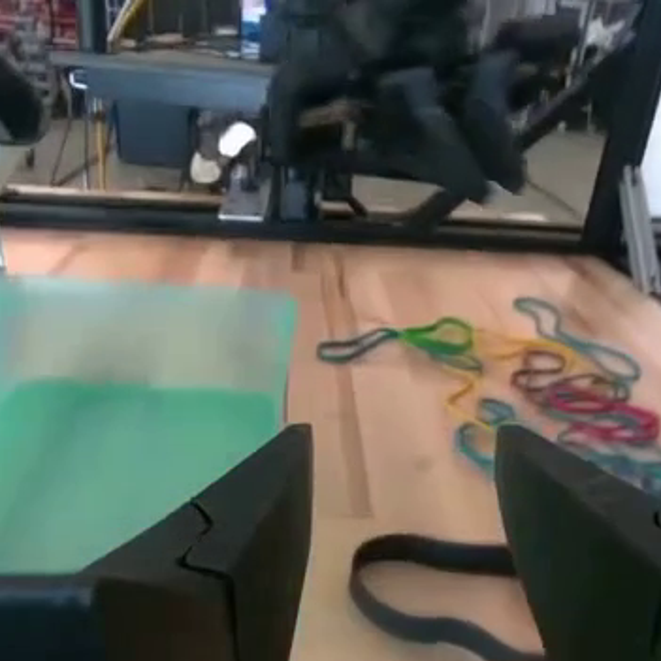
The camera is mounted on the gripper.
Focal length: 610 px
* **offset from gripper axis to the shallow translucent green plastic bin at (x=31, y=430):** 7 inches left, then 4 inches down.
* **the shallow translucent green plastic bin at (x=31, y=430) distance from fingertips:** 12 inches.
